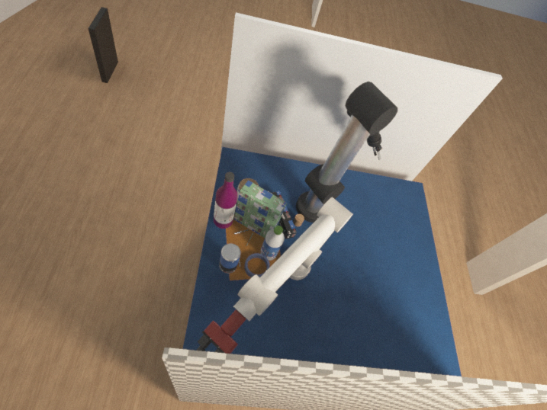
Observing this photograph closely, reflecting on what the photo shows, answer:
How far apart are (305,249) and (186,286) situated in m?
1.21

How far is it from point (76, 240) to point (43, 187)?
0.44 metres

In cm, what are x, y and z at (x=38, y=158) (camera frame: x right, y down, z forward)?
(-151.4, -29.7, 233.3)

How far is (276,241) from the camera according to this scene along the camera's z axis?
1250mm

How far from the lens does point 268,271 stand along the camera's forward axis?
1064 mm

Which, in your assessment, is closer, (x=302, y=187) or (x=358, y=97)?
(x=358, y=97)

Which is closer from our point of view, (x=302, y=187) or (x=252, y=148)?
(x=302, y=187)

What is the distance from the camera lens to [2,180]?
2211 mm

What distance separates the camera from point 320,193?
4.382ft

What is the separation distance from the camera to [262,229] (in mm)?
1372

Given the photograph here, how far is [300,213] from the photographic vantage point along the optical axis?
4.860ft

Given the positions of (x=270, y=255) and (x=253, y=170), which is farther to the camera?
(x=253, y=170)

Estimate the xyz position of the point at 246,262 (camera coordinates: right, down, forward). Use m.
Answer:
(-0.101, 0.212, 1.320)

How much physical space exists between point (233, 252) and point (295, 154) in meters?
0.71

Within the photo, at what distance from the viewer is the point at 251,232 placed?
1.42 m

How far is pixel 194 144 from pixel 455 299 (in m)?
2.11

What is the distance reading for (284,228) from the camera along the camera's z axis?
141.4 centimetres
